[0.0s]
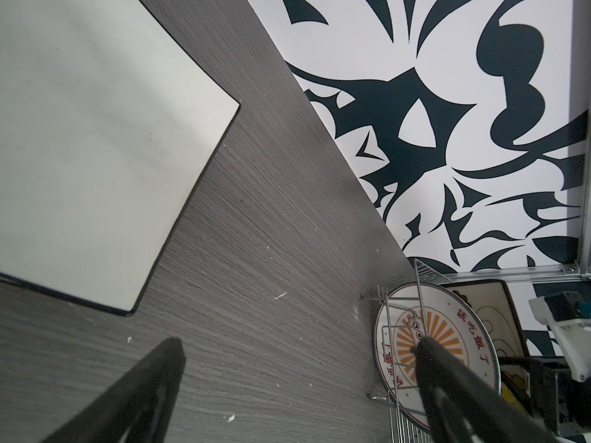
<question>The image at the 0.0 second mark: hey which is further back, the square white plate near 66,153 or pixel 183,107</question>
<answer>pixel 183,107</answer>
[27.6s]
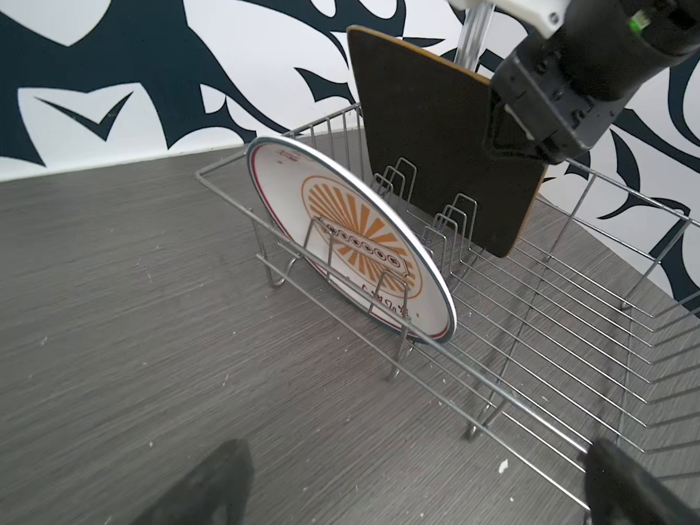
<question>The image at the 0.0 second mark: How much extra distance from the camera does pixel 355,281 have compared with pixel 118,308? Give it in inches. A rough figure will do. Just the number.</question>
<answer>12</answer>
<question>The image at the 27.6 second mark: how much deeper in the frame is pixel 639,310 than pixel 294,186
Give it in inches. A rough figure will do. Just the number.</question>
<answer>4</answer>
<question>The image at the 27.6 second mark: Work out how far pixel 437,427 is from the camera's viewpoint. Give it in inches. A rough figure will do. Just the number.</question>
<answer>12</answer>
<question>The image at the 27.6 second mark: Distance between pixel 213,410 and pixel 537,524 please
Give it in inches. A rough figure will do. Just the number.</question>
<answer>10</answer>
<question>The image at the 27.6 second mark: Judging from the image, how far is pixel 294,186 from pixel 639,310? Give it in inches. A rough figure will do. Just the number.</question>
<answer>17</answer>
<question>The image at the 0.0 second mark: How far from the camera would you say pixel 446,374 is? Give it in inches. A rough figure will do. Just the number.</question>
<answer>3</answer>
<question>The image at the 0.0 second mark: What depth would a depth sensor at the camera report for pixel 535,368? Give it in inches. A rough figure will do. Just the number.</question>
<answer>13</answer>
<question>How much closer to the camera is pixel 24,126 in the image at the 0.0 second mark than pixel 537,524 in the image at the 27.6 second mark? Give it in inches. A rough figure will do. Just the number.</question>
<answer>4</answer>
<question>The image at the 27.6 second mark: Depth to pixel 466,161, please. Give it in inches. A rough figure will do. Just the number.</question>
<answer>12</answer>
